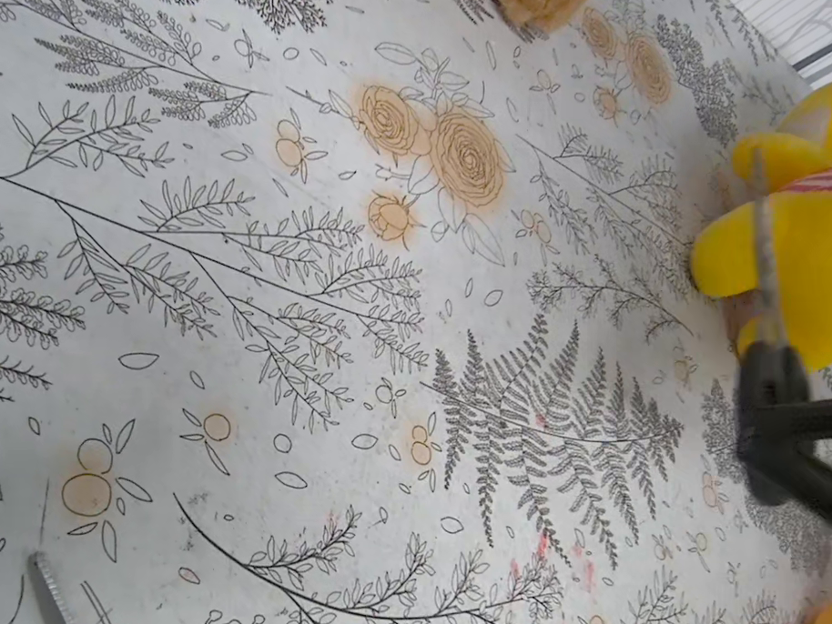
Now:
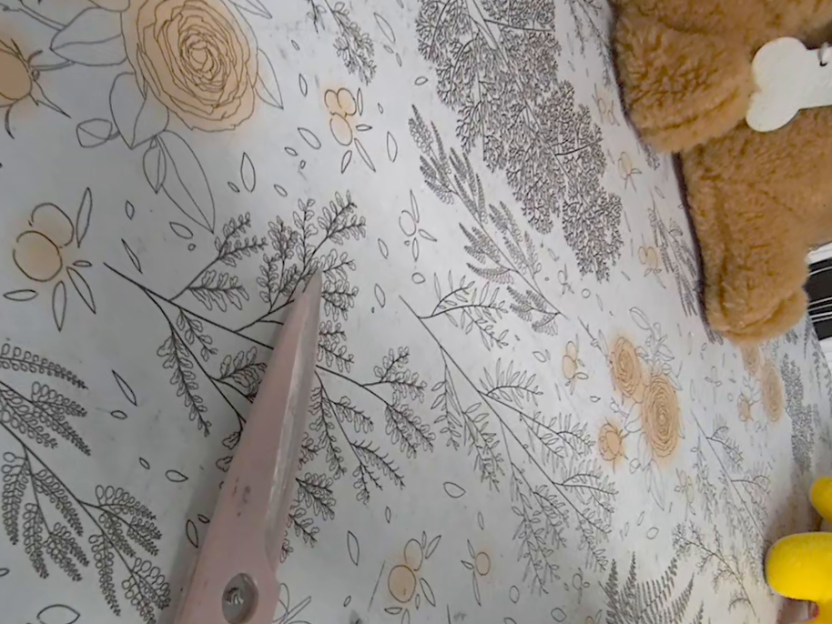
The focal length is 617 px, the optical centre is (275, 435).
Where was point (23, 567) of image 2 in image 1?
out of view
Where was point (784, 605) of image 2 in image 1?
[729, 307]
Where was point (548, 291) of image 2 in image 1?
[224, 72]
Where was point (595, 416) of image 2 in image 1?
[355, 194]
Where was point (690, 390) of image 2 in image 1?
[508, 111]
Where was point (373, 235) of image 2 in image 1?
out of view
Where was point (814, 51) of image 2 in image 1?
out of view
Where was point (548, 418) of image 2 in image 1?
[274, 224]
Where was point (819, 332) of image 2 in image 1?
out of view
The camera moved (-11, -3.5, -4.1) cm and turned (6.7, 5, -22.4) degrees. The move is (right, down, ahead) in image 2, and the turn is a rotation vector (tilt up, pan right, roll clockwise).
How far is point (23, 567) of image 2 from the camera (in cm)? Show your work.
In image 1: out of view, so can't triangulate
Estimated depth ~ 13.2 cm
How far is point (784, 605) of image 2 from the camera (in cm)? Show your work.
In image 1: (729, 307)
Lens distortion: small, but non-square pixels can throw off triangulation
Estimated depth ~ 40.5 cm
